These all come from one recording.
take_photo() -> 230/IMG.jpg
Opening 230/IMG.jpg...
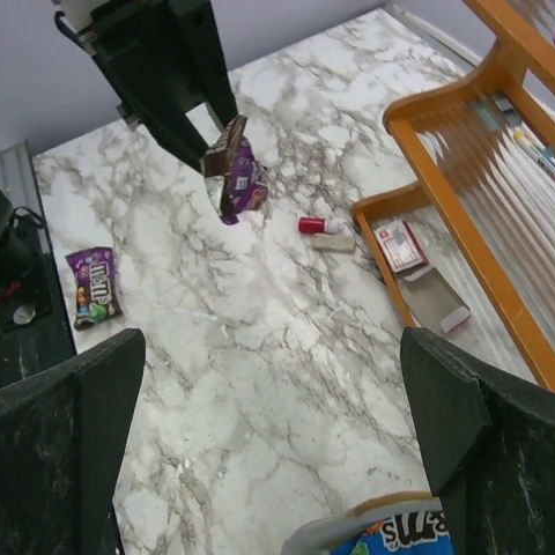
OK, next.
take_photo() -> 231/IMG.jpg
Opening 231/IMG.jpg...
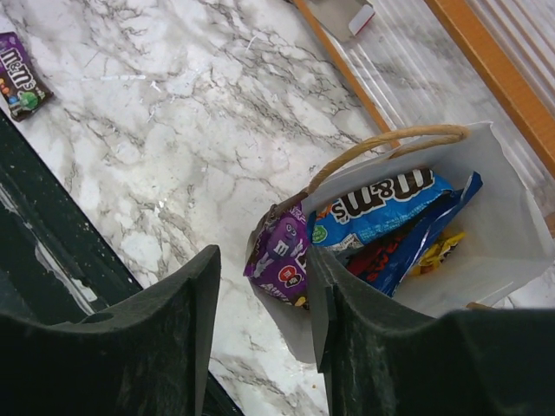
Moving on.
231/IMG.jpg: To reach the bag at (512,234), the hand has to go right.
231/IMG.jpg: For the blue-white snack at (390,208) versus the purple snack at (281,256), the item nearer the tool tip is the purple snack.
